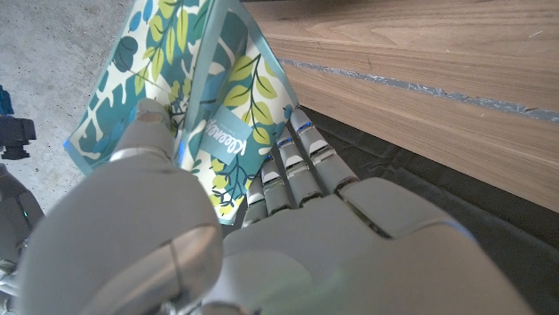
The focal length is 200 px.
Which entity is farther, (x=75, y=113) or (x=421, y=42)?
(x=75, y=113)

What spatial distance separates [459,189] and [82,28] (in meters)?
1.157

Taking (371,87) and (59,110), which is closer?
(371,87)

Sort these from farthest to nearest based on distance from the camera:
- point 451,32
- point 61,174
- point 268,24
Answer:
point 61,174 → point 268,24 → point 451,32

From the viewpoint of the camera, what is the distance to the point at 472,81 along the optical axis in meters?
0.246

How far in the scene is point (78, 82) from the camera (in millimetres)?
677

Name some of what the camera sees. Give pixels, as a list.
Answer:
- tissue box (218, 121)

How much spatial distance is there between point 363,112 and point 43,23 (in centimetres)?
95.2

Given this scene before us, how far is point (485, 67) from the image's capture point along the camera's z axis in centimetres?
22.3

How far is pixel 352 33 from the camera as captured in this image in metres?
0.303

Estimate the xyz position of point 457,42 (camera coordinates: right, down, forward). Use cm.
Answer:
(19.0, -11.3, 21.9)

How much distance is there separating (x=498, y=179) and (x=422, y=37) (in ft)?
1.112

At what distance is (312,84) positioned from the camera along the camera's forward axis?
0.562 metres

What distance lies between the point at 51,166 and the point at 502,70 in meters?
1.163

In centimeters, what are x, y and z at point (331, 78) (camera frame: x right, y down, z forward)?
(12.0, -16.6, 46.4)

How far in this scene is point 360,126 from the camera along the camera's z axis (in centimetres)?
60.7

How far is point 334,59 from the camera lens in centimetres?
39.1

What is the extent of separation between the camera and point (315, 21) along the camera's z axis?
0.333 meters
